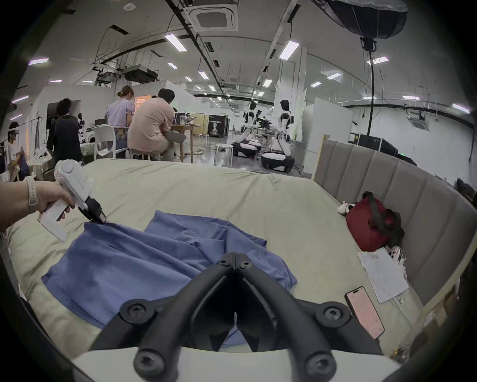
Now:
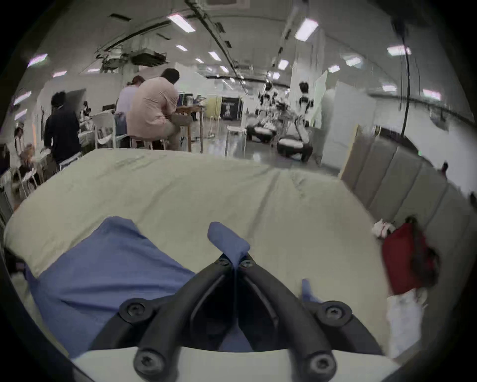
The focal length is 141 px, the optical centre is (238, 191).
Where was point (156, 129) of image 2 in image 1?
[154, 144]
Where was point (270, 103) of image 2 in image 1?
[254, 121]
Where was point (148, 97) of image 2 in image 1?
[149, 115]
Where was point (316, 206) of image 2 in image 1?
[291, 198]
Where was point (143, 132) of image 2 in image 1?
[143, 147]
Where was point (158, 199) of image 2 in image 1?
[170, 193]
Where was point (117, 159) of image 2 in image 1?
[124, 166]
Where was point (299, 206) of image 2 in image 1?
[277, 198]
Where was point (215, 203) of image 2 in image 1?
[214, 195]
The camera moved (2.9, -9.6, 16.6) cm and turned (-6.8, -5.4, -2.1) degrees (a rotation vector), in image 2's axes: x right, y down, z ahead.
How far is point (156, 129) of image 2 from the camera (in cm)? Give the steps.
Same point in image 1: (154, 144)
Lens distortion: too large to triangulate
Depth by eye: about 105.6 cm
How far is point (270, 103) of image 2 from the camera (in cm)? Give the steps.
Same point in image 1: (254, 121)
Lens distortion: too large to triangulate
Depth by eye: about 281.6 cm
